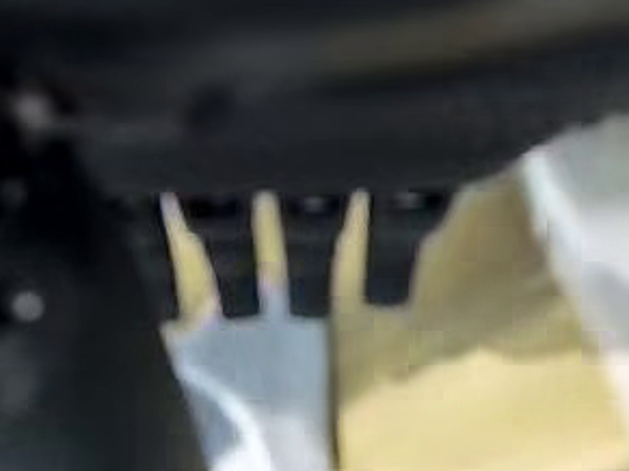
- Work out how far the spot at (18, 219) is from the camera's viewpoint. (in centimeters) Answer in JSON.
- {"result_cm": 5.4}
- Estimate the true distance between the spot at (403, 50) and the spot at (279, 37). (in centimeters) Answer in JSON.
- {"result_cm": 0.9}
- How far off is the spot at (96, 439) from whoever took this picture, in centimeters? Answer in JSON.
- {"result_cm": 5.8}
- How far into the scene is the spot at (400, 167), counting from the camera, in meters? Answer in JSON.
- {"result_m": 0.064}
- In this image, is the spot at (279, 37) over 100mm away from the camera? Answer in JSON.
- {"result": false}
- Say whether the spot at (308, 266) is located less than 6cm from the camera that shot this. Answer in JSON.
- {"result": false}
